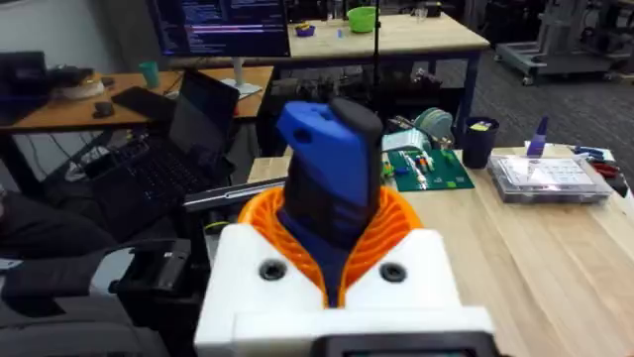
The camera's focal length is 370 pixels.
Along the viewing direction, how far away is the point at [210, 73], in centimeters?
Maybe 188.3 centimeters.
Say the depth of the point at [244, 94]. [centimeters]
It's about 158.6 centimeters away.
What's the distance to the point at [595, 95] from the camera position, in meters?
That's 4.063 meters.
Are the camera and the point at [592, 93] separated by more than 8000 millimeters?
No.
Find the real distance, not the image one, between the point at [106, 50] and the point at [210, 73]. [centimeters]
Just about 224.3 centimeters.
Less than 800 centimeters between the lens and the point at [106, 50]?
Yes.
